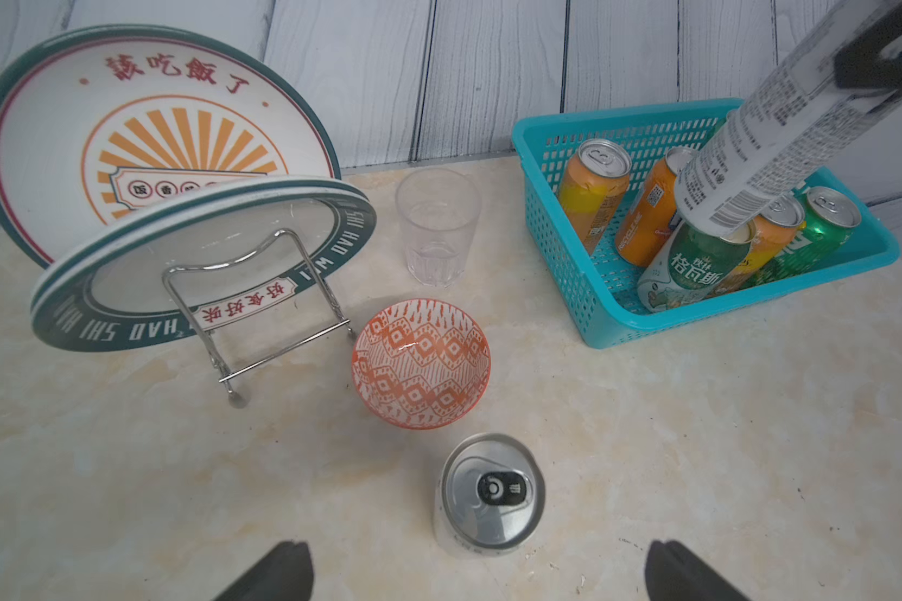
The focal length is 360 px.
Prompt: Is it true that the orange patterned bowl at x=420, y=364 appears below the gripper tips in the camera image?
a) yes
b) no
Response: b

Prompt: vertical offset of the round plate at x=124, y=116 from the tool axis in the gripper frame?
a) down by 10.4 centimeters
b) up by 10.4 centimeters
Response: b

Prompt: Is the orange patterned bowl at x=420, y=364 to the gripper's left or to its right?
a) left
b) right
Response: a

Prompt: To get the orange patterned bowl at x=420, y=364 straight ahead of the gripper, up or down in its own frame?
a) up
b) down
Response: b

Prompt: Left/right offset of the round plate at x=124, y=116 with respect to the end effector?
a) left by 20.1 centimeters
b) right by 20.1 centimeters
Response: a

